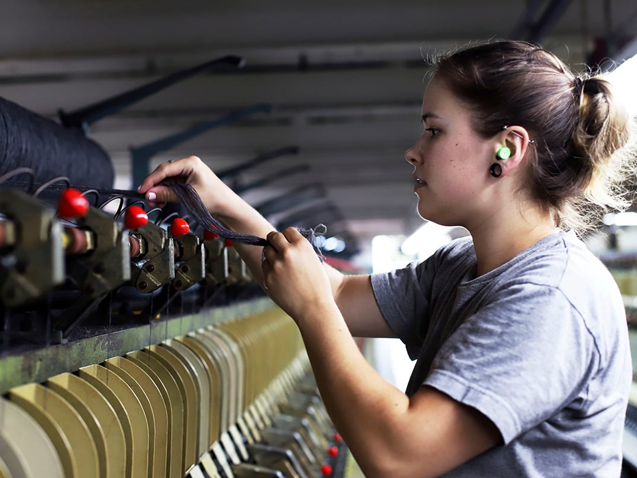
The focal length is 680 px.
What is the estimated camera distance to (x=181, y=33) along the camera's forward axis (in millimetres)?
3379

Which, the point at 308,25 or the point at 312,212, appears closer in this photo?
the point at 308,25

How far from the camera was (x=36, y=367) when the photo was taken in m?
1.05

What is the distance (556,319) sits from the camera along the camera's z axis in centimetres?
106

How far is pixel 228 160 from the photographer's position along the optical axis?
21.6 feet

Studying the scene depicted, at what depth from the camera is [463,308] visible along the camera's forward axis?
1293mm

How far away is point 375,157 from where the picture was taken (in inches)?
263

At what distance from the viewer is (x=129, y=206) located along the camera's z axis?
4.25 feet

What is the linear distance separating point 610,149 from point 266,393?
2.06 metres

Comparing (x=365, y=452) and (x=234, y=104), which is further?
(x=234, y=104)

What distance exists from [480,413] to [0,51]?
3.22 m

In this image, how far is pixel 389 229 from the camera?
17168 mm

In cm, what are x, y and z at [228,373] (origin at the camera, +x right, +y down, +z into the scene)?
(-27, 41, 206)

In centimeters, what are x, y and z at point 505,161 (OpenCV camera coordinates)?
(35, -15, 129)

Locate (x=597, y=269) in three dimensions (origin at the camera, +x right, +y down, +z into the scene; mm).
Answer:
(487, 53, 1202)

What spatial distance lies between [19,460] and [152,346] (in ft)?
2.42

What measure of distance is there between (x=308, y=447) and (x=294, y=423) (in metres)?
0.14

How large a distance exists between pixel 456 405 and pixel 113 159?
241 inches

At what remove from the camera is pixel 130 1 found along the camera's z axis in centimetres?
325

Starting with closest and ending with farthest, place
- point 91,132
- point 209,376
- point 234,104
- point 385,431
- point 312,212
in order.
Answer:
point 385,431 < point 209,376 < point 234,104 < point 91,132 < point 312,212

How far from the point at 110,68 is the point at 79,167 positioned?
1.75 m

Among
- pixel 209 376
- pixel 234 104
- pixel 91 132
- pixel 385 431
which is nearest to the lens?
pixel 385 431

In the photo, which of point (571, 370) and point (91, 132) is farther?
point (91, 132)
